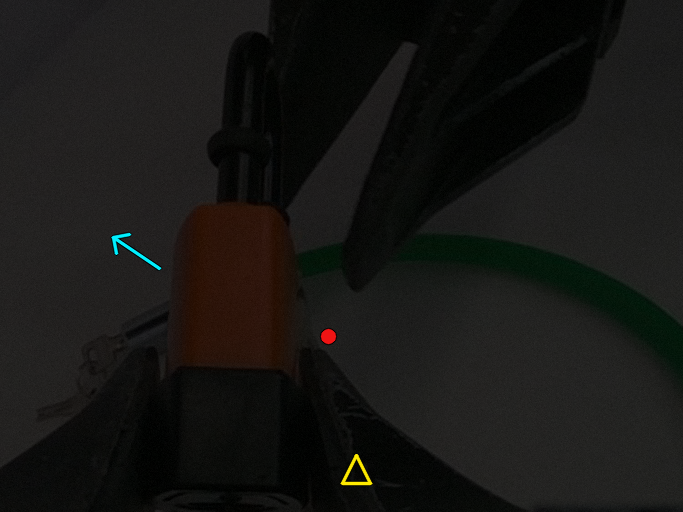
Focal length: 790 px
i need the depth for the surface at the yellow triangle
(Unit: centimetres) Somewhere near 8.8 cm.
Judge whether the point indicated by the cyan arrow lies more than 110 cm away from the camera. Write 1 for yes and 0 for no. 0
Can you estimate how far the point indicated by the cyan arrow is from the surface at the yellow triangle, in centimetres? It comes to 42.6 cm.
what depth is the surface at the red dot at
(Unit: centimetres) 36.1 cm or so.
